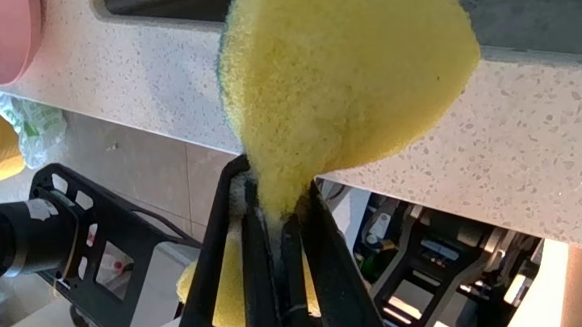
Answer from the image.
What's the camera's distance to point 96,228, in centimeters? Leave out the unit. 60.0
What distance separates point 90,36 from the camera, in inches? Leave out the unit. 19.1
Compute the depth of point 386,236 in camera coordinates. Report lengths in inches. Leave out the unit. 45.1
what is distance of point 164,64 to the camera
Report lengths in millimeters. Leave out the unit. 443
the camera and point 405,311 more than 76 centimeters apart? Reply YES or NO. YES.
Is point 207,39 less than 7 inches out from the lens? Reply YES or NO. NO.
